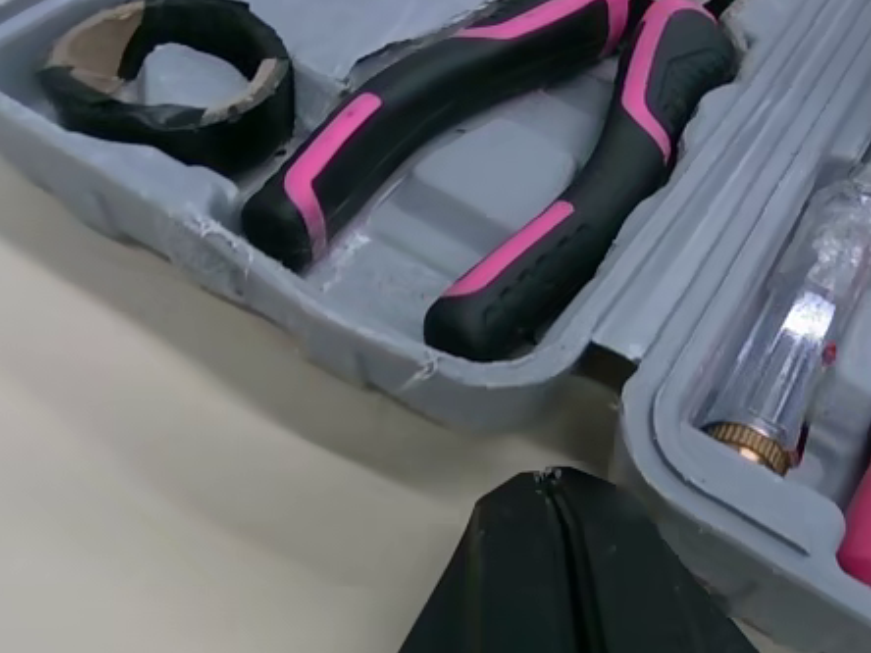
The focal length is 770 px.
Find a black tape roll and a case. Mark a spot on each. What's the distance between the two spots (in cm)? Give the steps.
Black tape roll: at (230, 136), depth ~ 12.2 cm
Case: at (824, 28), depth ~ 15.5 cm
Gap in the image plane ~ 11.6 cm
Depth gap = 15.5 - 12.2 = 3.3 cm
Total distance = sqrt(gap in the image plane**2 + depth gap**2) = sqrt(11.6**2 + 3.3**2) = 12.1 cm
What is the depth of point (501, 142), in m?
0.140
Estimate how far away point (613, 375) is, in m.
0.108
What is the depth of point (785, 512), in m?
0.093
